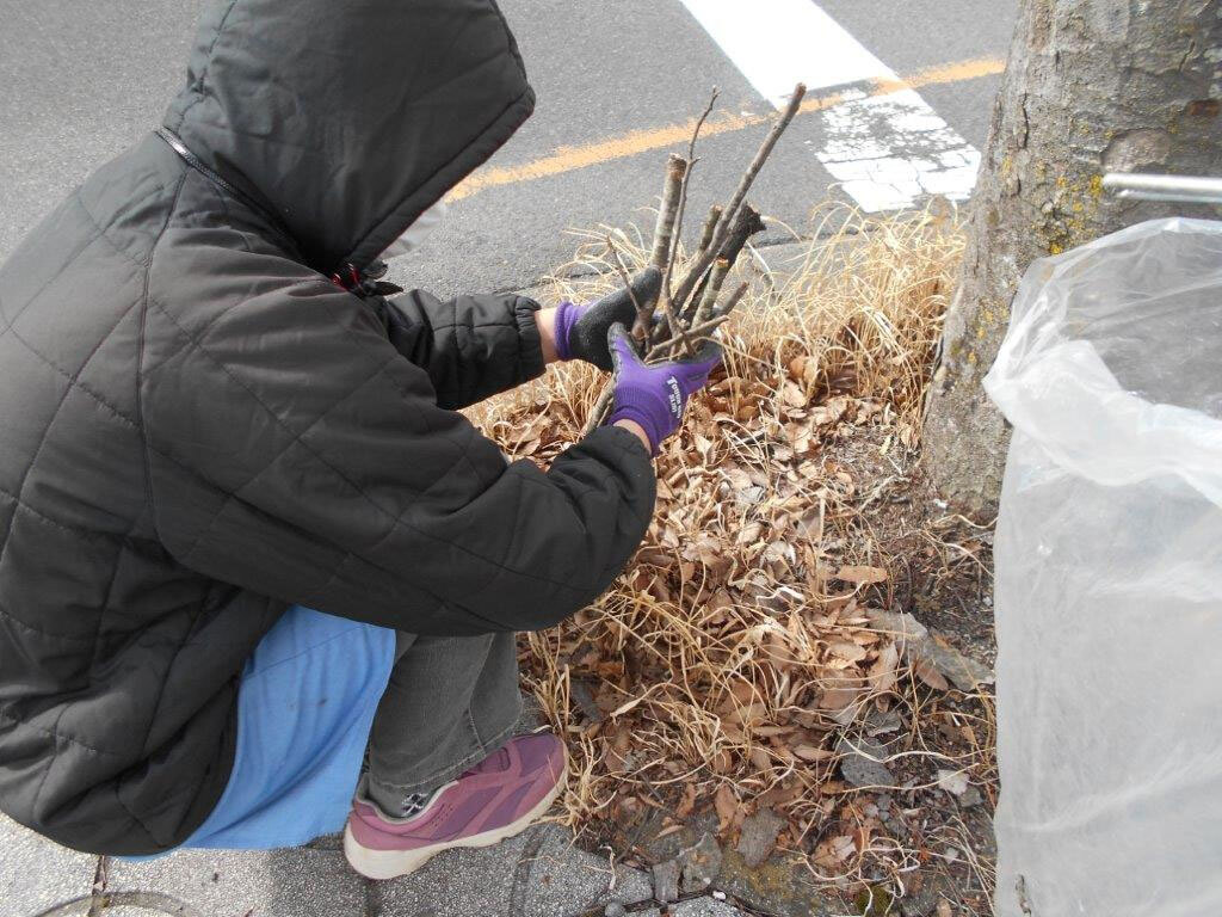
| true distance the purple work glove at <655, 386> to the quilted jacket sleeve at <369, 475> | 0.42 metres |
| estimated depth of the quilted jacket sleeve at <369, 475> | 1.12 metres |
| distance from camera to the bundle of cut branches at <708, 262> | 1.49 metres |
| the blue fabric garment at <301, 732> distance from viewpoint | 1.29 metres |
